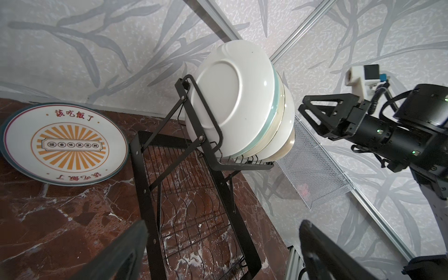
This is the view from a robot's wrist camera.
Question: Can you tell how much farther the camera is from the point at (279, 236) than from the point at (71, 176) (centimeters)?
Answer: 41.8 cm.

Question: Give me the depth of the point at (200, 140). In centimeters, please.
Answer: 26.4 cm.

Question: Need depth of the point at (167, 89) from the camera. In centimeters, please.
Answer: 58.7 cm.

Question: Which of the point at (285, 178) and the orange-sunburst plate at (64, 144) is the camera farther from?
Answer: The point at (285, 178).

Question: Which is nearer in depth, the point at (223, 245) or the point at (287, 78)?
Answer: The point at (223, 245).

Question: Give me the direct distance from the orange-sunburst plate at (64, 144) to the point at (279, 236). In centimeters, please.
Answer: 81.8 cm.

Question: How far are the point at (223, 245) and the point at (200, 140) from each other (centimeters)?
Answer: 36.7 cm.

